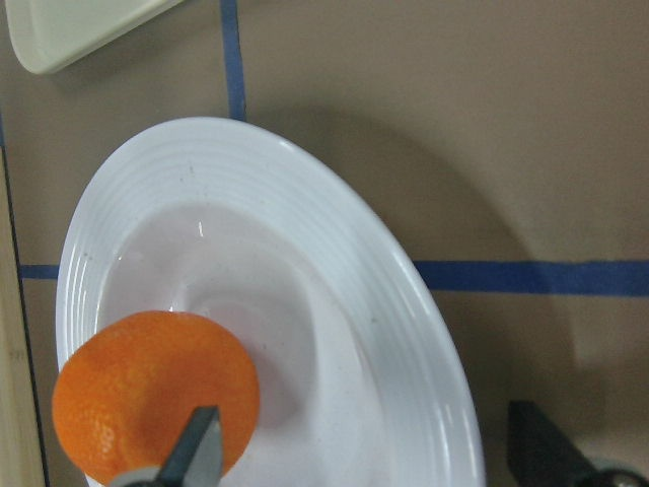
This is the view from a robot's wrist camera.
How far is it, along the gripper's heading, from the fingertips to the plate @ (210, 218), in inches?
1.2
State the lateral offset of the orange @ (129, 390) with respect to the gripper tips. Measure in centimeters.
7.8 left
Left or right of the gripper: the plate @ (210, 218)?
left
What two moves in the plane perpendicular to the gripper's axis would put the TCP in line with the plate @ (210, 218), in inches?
2.2 left, 2.5 up
